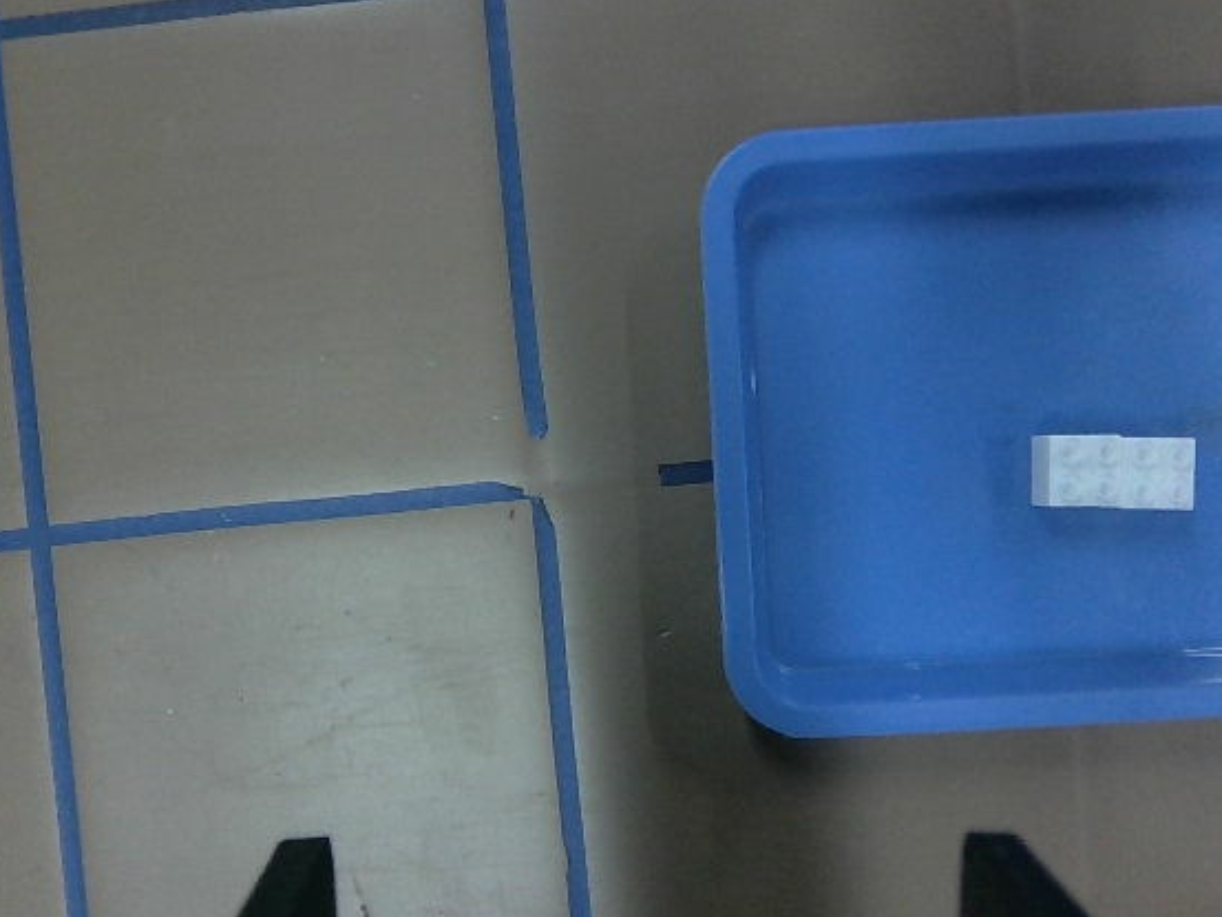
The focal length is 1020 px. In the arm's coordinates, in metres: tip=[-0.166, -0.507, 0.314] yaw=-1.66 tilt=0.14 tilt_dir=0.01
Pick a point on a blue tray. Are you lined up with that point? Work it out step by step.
Blue tray: at (721, 343)
Going straight down, the gripper lands at: (616, 617)
Error right in the picture ≈ 0.047 m
Error up in the picture ≈ 0.123 m
Picture right, in the arm's axes = (cos(yaw), sin(yaw)) = (cos(-1.66), sin(-1.66)) = (-0.089, -0.996)
Picture up, in the arm's axes = (-sin(yaw), cos(yaw)) = (0.996, -0.089)
Move = error right × picture right + error up × picture up = 0.047 × (-0.089, -0.996) + 0.123 × (0.996, -0.089) = (0.118, -0.058) m
Target = tip + move = (-0.166, -0.507) + (0.118, -0.058) = (-0.048, -0.565) m
Distance to move = √(0.118² + (-0.058)²) = 0.131 m
Lined up (within 0.02 m)? 0.131 ≥ 0.02, so no
